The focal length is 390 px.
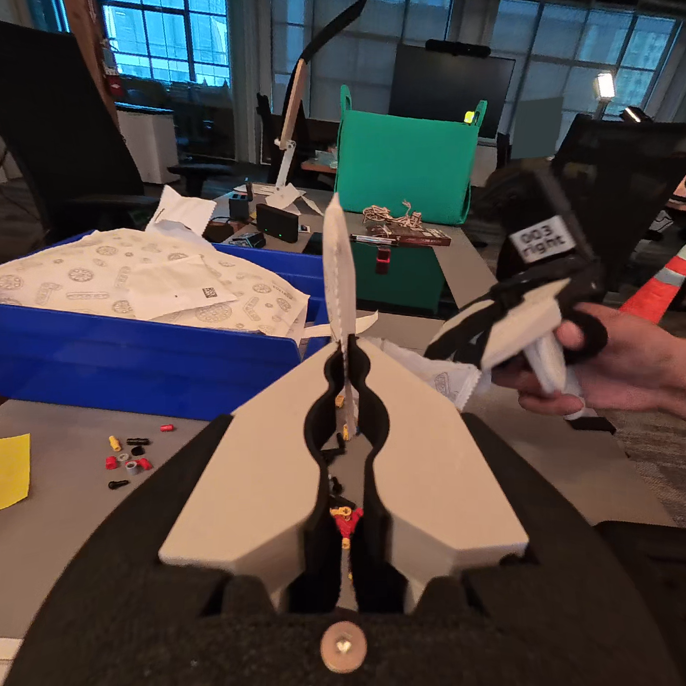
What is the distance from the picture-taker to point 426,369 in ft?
0.613

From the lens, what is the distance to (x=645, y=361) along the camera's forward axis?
27.1 cm

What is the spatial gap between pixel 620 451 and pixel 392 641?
417 millimetres

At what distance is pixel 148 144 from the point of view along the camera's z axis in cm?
472.6

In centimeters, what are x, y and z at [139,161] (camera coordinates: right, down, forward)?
(-235.1, -206.5, 482.1)

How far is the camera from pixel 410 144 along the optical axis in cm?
112.8

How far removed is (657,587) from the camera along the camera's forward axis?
8.83 inches

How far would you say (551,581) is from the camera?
57 mm

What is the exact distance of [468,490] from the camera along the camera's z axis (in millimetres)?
73

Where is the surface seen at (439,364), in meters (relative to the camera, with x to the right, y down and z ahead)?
(0.048, 0.012, 0.189)

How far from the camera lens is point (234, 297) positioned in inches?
15.13

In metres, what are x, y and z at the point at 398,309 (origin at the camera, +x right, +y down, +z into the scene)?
(0.090, -0.048, 0.618)

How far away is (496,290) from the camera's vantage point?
304 mm

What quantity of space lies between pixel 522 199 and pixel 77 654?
1.090 ft
